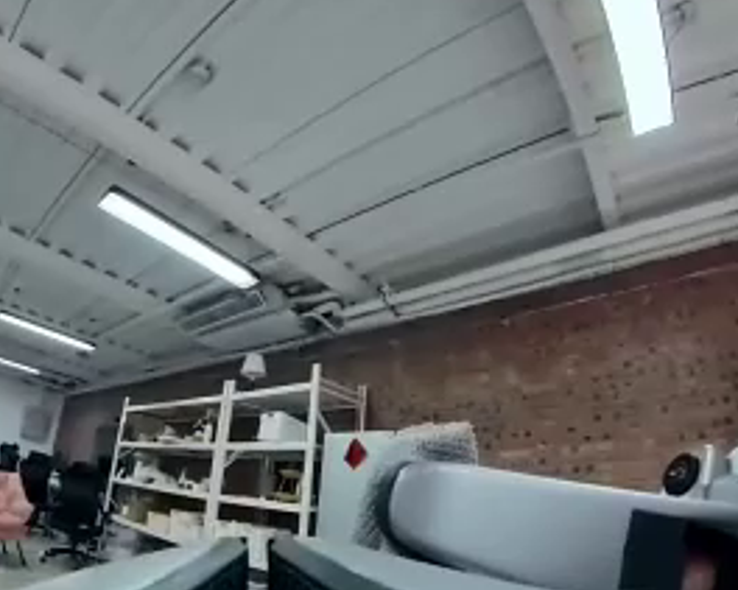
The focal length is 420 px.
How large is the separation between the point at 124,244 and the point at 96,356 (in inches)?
102.47

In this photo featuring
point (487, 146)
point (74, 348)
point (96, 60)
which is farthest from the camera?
point (74, 348)

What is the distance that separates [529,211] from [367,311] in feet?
4.649

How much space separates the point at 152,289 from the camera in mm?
3938

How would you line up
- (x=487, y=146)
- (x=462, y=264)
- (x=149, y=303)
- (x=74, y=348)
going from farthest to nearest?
(x=74, y=348) > (x=149, y=303) > (x=462, y=264) > (x=487, y=146)

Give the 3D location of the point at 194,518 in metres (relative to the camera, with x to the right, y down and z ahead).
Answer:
(-1.428, 1.933, 3.092)

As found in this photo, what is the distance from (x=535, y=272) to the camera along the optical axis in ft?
9.419

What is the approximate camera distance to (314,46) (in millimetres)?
1840

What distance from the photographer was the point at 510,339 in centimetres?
303.5

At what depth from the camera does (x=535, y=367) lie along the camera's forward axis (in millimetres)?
2870

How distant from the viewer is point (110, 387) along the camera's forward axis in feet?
17.196

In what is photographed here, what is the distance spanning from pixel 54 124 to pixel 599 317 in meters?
3.662

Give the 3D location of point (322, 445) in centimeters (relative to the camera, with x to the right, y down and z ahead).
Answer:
(-30.6, 109.2, 293.2)

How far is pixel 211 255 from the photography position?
265.9 centimetres

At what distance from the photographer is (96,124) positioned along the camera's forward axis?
73.65 inches

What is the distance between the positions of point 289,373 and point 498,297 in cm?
207.5

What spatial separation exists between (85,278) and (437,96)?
348.3 cm

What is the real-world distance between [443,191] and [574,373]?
143.5 cm

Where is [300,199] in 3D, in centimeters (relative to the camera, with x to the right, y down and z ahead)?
(-44.6, -64.8, 281.4)

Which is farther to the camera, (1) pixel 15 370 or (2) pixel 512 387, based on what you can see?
(1) pixel 15 370

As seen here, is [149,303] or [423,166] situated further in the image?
[149,303]

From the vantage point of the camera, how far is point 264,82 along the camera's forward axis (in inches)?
78.45

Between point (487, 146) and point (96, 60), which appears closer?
point (96, 60)
